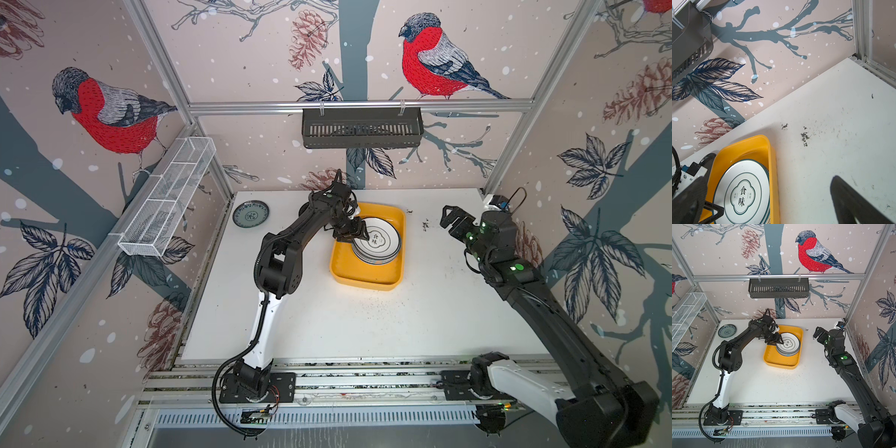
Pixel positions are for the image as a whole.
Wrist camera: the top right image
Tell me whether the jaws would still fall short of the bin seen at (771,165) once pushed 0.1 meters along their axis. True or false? True.
